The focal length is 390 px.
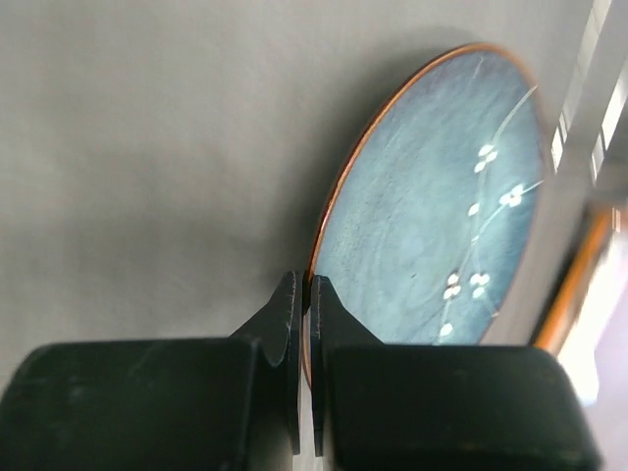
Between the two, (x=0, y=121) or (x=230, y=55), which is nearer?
(x=0, y=121)

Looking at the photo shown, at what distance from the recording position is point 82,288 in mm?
124

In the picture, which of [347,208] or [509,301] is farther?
[509,301]

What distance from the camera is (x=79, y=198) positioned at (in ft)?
0.375

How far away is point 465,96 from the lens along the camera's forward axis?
7.51 inches

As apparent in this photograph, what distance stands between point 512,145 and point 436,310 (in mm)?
115

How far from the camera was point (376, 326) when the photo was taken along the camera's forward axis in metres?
0.217

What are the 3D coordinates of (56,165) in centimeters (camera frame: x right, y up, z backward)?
(-7.3, 2.0, -10.8)

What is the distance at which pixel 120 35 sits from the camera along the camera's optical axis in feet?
0.347

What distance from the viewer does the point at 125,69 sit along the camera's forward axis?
4.30 inches

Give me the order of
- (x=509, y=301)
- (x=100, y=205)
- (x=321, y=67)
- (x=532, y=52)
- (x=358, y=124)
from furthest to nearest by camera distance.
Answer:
(x=509, y=301) > (x=532, y=52) > (x=358, y=124) > (x=321, y=67) > (x=100, y=205)

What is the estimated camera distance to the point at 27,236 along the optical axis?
0.359ft

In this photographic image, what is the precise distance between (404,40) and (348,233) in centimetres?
8.9

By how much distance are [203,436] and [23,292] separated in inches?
4.57

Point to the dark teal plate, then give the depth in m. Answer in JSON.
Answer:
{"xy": [422, 226], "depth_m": 0.216}

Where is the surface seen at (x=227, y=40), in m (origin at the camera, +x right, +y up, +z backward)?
(-0.029, 0.063, -0.123)

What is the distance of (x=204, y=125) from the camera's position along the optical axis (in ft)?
0.424

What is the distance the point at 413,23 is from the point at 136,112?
0.124m
